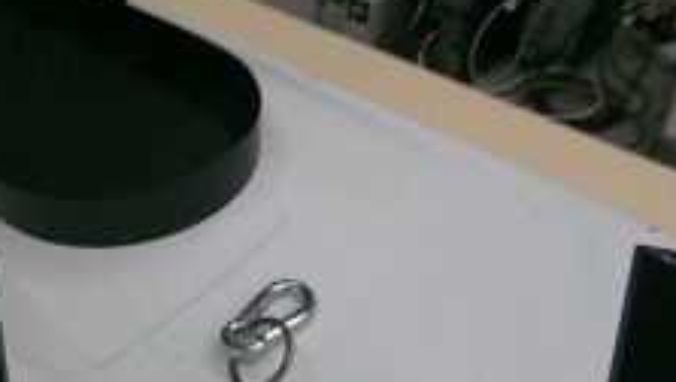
Operator: How far away does the surface at (665, 83) sit from the point where this was shot, in centimeters?
Robot: I'd say 172 cm.
Operator: How far away does the surface at (83, 144) sit from the point where this was shot, in centimeters?
Robot: I'd say 35 cm.
Operator: How far away does the surface at (77, 22) sit from the point where this was shot, in centimeters?
Robot: I'd say 45 cm.
Operator: How far away does the surface at (589, 122) sit from the point where this was shot, in centimeters?
Robot: I'd say 157 cm.
